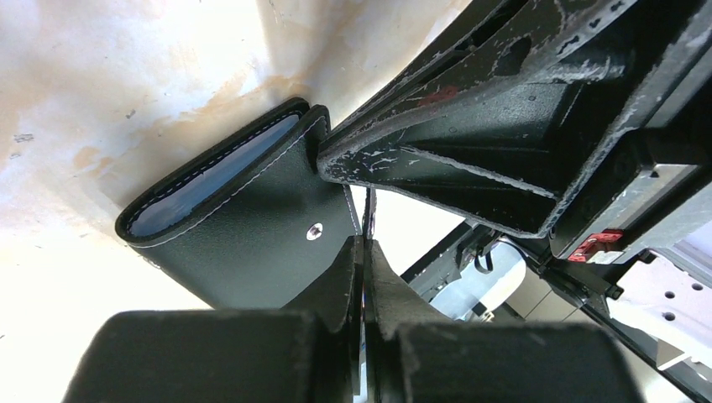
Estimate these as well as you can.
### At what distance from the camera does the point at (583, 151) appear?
8.8 centimetres

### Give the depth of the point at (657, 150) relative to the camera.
7.5 centimetres

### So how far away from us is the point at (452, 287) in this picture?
50.7 centimetres

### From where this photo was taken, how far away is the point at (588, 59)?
7.0 centimetres

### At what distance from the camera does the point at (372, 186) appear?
13.4 centimetres

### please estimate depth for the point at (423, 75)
10.2 centimetres

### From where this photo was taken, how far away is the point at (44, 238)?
10.0 centimetres

